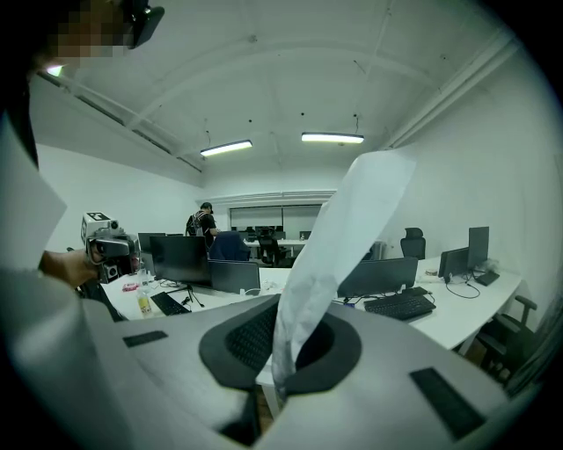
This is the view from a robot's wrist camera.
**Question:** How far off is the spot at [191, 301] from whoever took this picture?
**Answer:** 0.75 m

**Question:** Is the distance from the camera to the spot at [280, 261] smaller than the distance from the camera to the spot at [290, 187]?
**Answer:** yes

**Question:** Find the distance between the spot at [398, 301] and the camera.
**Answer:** 0.60 m

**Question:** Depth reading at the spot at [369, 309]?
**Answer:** 0.59 m

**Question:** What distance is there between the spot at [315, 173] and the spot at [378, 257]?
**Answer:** 2.97 m

